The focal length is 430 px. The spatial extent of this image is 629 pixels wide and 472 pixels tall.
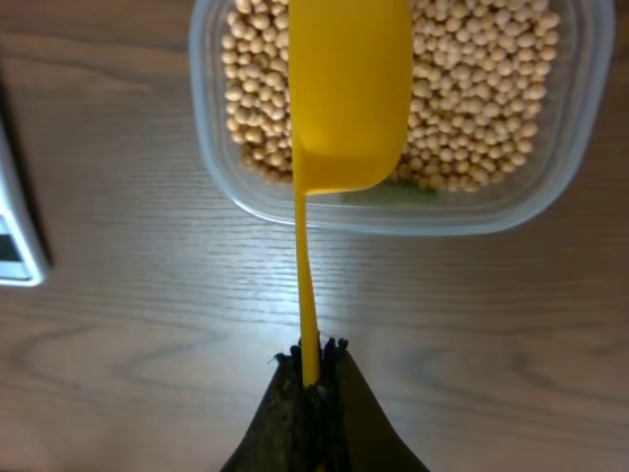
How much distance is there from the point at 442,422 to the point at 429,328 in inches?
3.69

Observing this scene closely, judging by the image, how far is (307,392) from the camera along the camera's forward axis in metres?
0.08

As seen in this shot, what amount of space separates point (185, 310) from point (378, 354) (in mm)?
148

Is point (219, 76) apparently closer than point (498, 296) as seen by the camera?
Yes

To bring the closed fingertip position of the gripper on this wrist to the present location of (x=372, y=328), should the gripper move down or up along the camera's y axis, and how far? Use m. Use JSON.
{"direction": "down", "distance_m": 0.032}

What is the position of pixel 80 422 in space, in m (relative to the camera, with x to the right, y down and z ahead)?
(-0.217, 0.173, 0.386)

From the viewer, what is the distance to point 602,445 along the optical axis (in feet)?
1.10

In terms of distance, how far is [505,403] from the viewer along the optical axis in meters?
0.33

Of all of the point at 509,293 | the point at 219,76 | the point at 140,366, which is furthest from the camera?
the point at 140,366

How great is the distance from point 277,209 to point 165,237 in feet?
0.42

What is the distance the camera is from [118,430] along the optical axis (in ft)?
1.26

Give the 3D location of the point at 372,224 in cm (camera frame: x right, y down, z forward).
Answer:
(2.7, -0.5, 19.6)

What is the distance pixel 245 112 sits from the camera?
0.19m

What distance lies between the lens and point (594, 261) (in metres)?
0.27

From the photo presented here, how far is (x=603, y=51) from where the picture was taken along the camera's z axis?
0.505ft

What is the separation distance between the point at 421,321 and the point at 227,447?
21.6 cm

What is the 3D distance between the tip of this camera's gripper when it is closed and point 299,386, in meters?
0.02

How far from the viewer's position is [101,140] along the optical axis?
266mm

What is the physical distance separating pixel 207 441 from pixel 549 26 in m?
0.39

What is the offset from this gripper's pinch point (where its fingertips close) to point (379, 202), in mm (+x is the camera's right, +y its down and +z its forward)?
(33, -50, 106)

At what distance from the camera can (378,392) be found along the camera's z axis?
1.097ft

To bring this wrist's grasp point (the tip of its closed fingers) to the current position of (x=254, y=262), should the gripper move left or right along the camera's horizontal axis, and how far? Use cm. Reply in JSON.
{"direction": "left", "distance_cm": 3.9}

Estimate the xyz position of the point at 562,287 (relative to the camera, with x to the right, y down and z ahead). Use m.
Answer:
(0.162, 0.034, 0.280)

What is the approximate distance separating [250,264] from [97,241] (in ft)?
0.37

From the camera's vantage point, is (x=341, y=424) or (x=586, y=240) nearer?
(x=341, y=424)

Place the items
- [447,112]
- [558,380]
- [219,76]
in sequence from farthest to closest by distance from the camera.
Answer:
[558,380] → [447,112] → [219,76]

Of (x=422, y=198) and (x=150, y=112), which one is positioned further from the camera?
(x=150, y=112)
